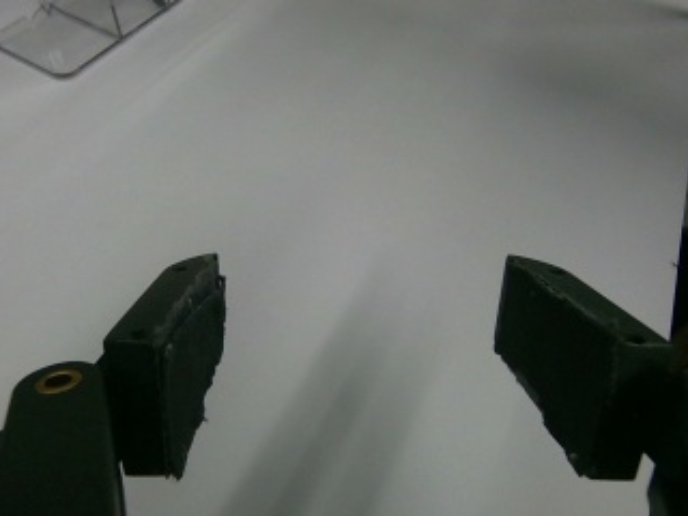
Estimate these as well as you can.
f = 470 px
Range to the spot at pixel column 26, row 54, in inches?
Around 9.4in
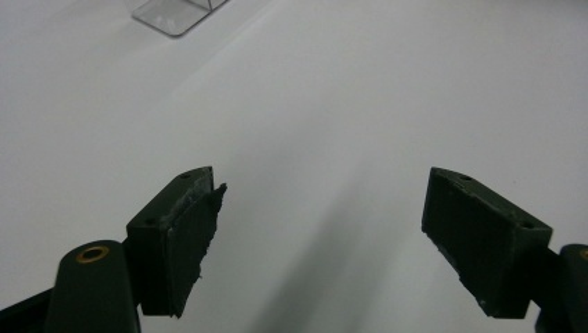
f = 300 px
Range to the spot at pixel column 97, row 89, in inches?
Around 8.6in
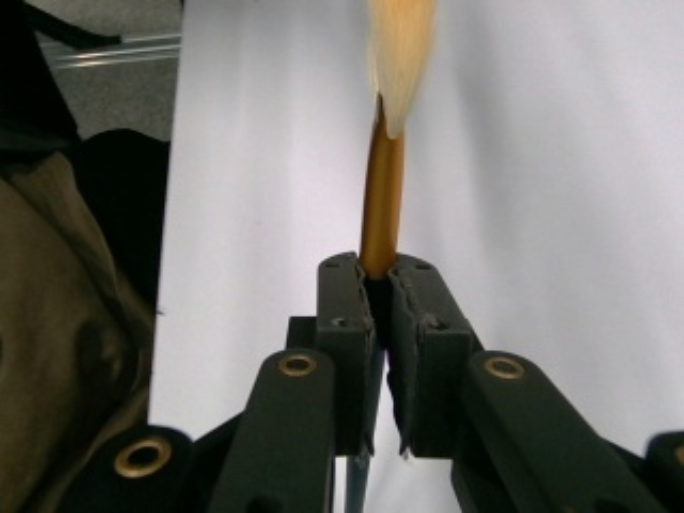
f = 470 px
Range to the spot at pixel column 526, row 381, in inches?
Around 2.6in
